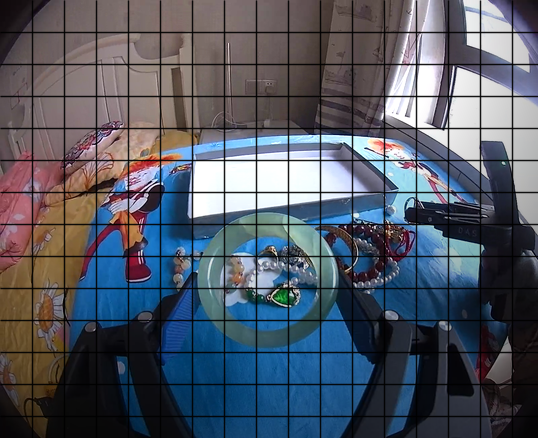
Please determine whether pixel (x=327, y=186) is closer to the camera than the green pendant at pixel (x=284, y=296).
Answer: no
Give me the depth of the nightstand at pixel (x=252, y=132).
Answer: 91.5 cm
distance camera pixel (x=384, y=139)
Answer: 53.9 cm
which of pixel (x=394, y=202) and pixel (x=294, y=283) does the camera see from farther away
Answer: pixel (x=394, y=202)
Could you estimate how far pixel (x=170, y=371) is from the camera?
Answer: 12.2 cm
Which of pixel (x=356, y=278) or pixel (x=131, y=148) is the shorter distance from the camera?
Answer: pixel (x=356, y=278)
